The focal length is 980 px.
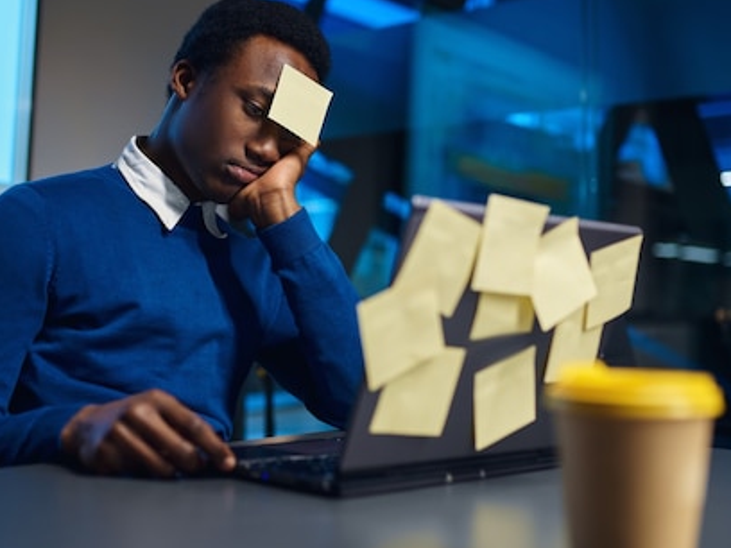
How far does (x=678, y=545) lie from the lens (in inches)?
19.8

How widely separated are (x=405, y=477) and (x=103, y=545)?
0.31m

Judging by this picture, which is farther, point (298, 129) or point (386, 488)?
point (298, 129)

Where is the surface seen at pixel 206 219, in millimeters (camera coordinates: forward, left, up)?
(1376, 225, 78)

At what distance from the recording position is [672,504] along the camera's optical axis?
19.5 inches

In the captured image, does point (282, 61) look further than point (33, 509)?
Yes

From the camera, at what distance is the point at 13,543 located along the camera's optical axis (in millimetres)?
563

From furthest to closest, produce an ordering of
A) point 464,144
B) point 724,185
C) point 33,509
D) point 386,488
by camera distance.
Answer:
point 464,144 > point 724,185 > point 386,488 > point 33,509

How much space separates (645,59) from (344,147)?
100cm

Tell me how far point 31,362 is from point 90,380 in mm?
74

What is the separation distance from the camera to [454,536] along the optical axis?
0.65 meters

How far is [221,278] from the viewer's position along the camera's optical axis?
134cm

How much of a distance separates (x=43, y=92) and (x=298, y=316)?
1.78 meters

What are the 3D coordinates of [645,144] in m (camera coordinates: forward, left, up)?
(2.39, -0.68, 0.31)

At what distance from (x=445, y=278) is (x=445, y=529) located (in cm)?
18

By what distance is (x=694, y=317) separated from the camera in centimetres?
228

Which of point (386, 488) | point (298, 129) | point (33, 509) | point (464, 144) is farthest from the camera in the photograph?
point (464, 144)

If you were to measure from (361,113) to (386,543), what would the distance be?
2.51 m

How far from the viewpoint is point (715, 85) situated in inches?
90.0

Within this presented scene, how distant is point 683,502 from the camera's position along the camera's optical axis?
500mm

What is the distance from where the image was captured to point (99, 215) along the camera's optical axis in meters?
1.26

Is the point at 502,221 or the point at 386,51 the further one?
the point at 386,51

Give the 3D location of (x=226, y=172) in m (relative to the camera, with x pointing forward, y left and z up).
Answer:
(1.34, 0.19, 0.14)
